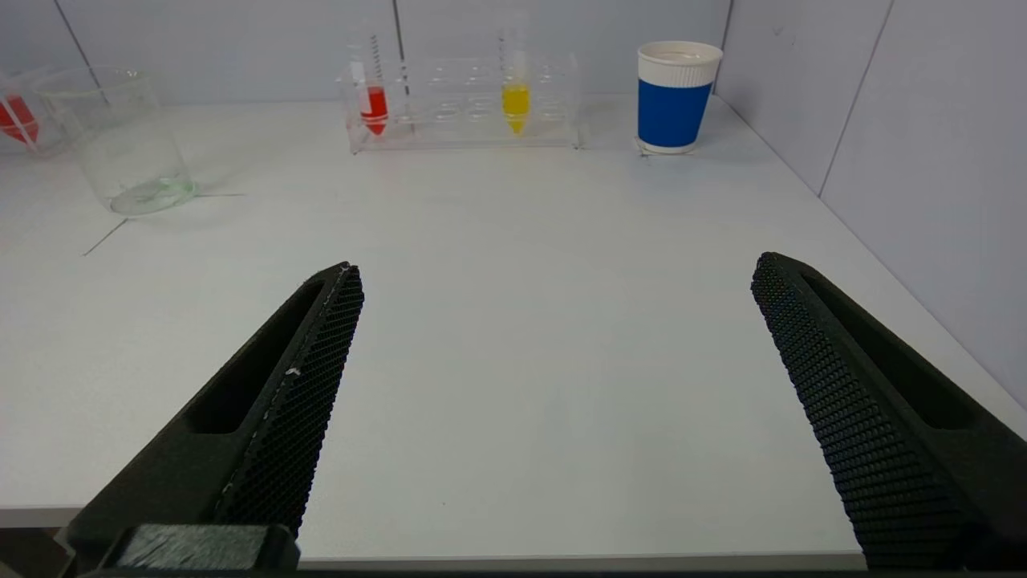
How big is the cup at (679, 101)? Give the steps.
Physical size: about 10.9 cm
Edge pixels: (679, 153), (680, 41)
Size in the image = sqrt((680 - 679)^2 + (153 - 41)^2) = 112 px
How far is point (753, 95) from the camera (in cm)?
57.4
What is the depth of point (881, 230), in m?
0.375
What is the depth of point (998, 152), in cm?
28.4
